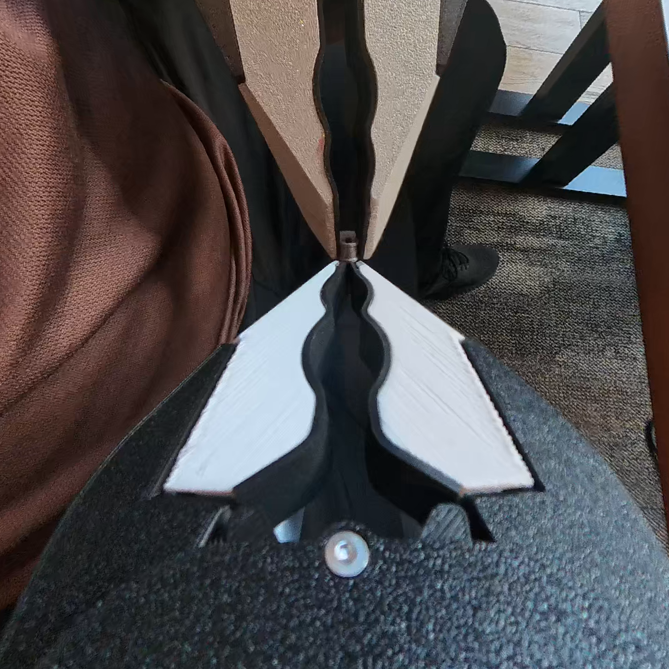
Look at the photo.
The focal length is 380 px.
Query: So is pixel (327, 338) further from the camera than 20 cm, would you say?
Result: No
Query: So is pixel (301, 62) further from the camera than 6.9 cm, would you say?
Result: Yes
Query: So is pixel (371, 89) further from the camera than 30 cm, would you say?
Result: No
